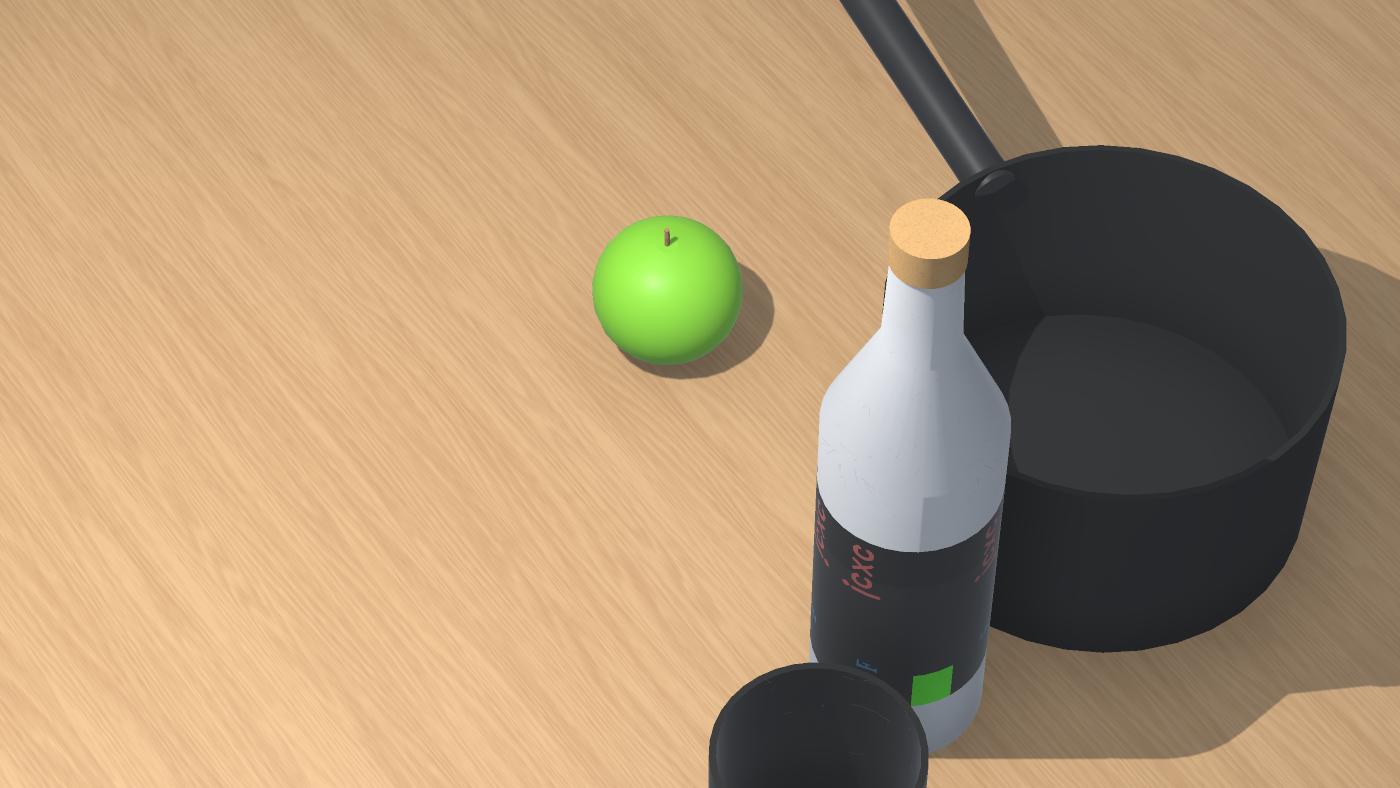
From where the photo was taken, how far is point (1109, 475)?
1.619 m

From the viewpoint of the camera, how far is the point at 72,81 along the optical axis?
1.780 meters

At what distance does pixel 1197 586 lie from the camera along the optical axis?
1.534 meters

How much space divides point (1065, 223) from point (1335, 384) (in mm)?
174

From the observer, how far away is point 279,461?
1629 millimetres

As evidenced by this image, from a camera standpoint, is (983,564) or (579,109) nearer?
(983,564)

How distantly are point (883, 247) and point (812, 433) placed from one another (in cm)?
11.9

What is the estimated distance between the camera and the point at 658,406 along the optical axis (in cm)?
165.0

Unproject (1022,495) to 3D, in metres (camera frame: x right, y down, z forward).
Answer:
(0.135, 0.042, 1.487)

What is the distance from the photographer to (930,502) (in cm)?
138.7

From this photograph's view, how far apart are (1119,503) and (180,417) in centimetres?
45.0

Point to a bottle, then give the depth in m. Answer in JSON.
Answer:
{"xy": [913, 487], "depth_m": 1.382}

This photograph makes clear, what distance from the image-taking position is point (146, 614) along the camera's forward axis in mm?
1576

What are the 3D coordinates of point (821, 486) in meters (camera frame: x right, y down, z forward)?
(0.049, 0.037, 1.424)

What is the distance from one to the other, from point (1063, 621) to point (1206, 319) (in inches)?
7.36

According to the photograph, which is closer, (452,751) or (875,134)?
(452,751)

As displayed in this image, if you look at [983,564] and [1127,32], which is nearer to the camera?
[983,564]

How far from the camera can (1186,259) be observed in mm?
1633
